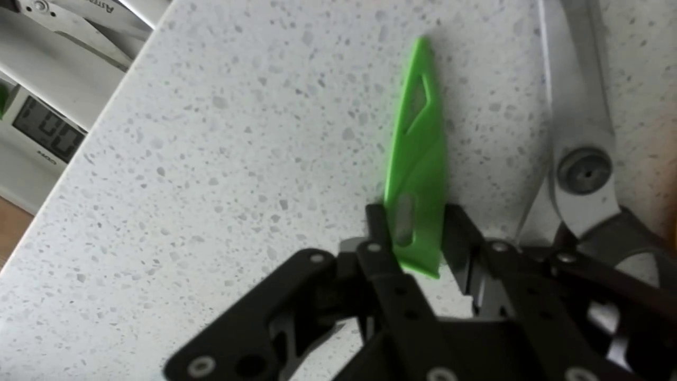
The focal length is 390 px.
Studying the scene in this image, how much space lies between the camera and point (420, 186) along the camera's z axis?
0.157 m

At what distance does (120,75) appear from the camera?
29.2 cm

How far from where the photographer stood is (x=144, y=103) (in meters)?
0.149

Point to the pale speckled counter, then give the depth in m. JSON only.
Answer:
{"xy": [238, 159], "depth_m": 0.159}

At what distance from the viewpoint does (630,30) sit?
13.3 cm

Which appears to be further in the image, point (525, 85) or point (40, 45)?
point (40, 45)

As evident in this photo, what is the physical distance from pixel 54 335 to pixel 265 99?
0.183 meters

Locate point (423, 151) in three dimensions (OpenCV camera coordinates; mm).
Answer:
(32, -16, 151)

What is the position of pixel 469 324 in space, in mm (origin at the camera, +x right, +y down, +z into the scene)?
(31, 32, 95)

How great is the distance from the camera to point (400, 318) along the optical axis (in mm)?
87

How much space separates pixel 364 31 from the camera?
135mm

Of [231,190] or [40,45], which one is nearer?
[231,190]

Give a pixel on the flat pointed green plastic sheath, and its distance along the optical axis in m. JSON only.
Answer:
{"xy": [423, 148], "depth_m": 0.151}

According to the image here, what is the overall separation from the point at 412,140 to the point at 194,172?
0.090 metres

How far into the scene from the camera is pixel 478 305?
0.434 feet

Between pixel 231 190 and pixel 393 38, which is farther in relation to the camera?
pixel 231 190

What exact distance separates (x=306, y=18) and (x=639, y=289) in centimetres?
12.9

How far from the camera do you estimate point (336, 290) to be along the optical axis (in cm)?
11.8

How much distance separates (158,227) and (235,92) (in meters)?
0.075
